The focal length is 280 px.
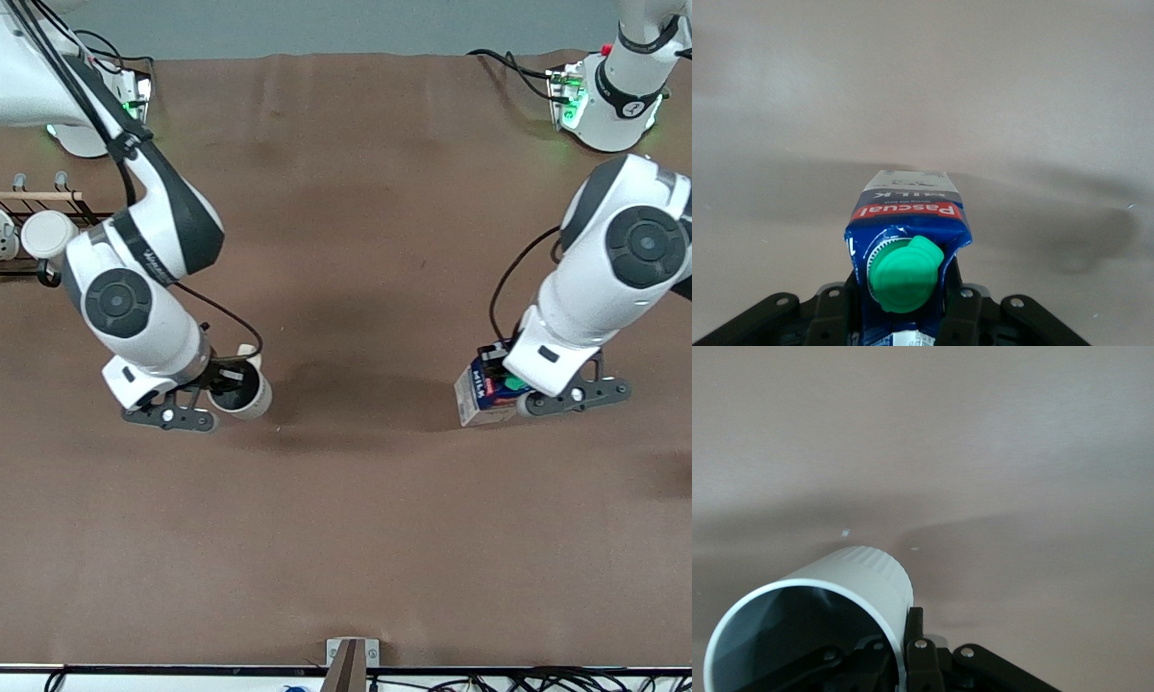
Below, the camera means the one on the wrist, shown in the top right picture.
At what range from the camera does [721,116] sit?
34.1 centimetres

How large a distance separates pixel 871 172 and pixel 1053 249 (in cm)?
28.6

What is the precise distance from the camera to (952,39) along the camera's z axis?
13.67 inches

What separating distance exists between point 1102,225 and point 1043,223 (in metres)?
0.090

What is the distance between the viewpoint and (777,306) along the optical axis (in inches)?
4.14

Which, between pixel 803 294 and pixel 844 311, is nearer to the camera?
pixel 844 311

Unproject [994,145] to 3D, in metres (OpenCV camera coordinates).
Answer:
(0.093, -0.041, 0.374)

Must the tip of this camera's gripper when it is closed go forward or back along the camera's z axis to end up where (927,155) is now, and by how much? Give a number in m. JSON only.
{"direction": "forward", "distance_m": 0.205}

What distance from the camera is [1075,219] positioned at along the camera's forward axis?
40.2 centimetres

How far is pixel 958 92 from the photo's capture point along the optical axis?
14.13 inches

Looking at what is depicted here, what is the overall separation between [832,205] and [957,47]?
10.22 inches

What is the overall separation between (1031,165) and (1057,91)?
103 mm

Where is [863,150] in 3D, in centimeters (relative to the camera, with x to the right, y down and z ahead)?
(-8.1, -3.3, 36.2)

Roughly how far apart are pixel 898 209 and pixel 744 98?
1.025 feet

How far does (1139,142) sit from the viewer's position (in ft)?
1.279

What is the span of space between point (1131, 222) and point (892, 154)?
36.5 cm

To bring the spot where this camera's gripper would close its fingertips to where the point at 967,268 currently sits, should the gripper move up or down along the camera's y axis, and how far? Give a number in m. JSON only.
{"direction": "down", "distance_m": 0.071}

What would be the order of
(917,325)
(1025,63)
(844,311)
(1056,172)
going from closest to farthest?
1. (844,311)
2. (917,325)
3. (1025,63)
4. (1056,172)

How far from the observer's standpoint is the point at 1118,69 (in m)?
0.370

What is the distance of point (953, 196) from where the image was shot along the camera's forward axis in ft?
0.543

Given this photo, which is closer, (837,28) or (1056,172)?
(837,28)

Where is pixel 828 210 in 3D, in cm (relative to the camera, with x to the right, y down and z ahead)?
(-12.8, 4.6, 37.2)

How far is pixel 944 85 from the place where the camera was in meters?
0.356

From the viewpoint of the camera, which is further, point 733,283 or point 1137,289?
point 1137,289

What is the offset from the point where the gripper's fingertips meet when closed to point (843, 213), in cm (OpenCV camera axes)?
(-9.8, -1.3, 21.0)

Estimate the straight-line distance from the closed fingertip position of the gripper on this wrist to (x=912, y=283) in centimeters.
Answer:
4.7

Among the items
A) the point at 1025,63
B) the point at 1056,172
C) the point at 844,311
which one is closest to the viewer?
the point at 844,311
